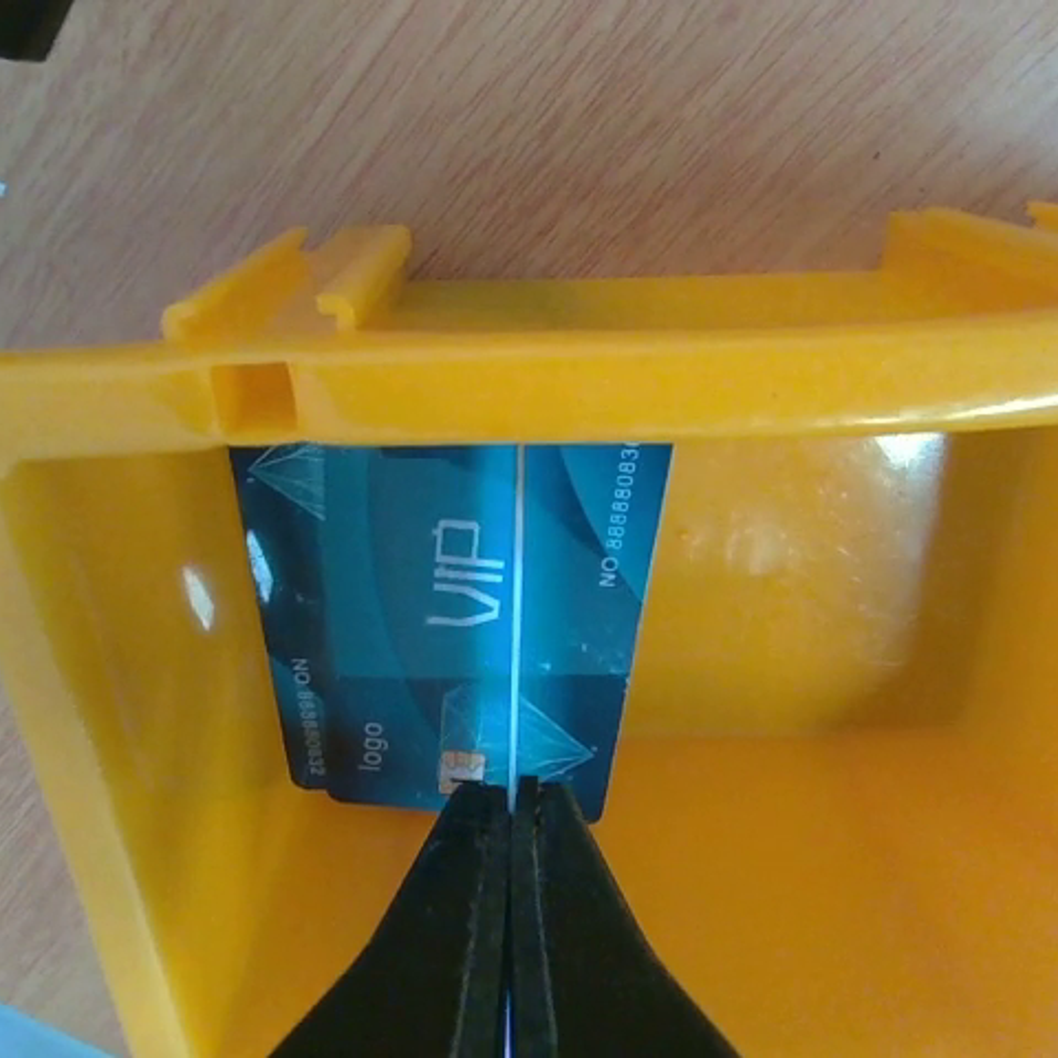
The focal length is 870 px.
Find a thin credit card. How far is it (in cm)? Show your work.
Position in the image: (450, 594)
Opposite edges: (264, 633), (636, 631)
Span in the image = sqrt((636 - 264)**2 + (633 - 631)**2) = 372 px
Physical span ~ 6.4 cm
Depth = focal length * physical span / span in the image = 870 * 6.4 / 372 = 15.0 cm
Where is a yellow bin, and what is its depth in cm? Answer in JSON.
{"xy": [924, 673], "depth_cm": 18.1}
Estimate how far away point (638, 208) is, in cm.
14.4
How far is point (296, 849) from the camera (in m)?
0.157
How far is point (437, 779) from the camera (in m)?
0.162
